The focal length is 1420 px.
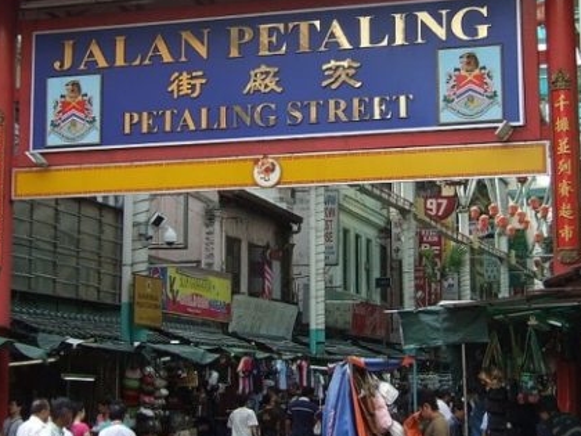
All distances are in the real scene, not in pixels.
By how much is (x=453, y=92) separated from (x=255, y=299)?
1988cm

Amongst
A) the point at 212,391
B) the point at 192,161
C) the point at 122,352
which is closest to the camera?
the point at 192,161

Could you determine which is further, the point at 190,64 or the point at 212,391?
the point at 212,391

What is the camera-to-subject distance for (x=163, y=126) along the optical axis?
800 inches

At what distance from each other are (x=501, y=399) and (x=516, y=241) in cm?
3994

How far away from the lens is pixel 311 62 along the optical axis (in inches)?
781

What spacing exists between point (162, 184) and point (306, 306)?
26.0 meters

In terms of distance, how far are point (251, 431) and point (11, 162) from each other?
7.97 metres

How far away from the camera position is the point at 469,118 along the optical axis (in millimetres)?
19008

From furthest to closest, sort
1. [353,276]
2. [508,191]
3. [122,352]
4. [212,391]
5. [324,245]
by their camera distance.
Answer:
[508,191], [353,276], [324,245], [212,391], [122,352]

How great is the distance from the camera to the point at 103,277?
3134 cm

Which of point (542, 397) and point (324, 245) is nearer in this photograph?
point (542, 397)

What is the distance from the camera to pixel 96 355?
1157 inches

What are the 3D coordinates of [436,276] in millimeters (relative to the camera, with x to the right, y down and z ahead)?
(5405, 2148, 52831)

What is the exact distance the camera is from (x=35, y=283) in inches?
1094

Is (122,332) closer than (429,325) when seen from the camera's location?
No

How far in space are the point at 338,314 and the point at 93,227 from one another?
16241 millimetres

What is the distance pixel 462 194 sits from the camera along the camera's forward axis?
178ft

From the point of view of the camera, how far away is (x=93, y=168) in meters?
20.6

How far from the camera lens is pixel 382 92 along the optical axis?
19.4 meters

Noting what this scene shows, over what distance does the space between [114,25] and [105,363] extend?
1080 cm

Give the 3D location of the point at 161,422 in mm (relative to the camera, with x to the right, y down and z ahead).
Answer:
(-2709, 4284, 29997)

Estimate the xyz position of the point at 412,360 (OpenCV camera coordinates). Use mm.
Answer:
(2217, 2578, 25894)
